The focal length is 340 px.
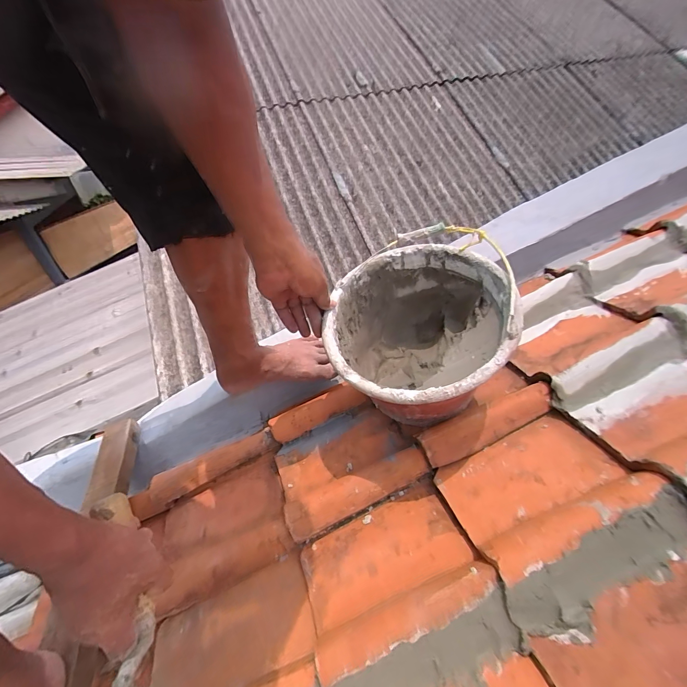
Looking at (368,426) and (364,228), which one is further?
(364,228)

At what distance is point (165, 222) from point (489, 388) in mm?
581

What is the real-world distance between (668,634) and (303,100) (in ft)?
8.269

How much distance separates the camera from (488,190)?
190.7 centimetres

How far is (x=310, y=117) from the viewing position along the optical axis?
2.012m

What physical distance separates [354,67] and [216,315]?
8.147 ft

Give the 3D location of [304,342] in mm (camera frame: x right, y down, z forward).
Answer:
(-81, -3, 708)

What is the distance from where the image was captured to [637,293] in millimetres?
670

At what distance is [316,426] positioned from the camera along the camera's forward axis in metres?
0.660

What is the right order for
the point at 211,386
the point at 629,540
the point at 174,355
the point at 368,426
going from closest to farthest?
1. the point at 629,540
2. the point at 368,426
3. the point at 211,386
4. the point at 174,355

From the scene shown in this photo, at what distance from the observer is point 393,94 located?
219.5 cm

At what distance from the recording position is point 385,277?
59.9 centimetres

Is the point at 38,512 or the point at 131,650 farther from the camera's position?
the point at 131,650

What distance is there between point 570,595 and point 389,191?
5.963 ft

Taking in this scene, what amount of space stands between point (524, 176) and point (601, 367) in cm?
182.9

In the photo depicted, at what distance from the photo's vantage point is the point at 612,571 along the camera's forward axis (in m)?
0.383

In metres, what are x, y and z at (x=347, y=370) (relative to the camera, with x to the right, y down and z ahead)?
(0.006, 0.036, 0.457)

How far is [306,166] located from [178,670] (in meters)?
1.963

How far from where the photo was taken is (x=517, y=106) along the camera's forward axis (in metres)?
2.201

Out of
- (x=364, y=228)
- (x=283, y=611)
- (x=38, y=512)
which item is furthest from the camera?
(x=364, y=228)

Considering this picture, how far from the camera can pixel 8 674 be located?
1.117 ft

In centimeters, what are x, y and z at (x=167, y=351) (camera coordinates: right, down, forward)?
(-67.5, 3.1, 132.6)

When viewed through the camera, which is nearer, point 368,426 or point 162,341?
point 368,426
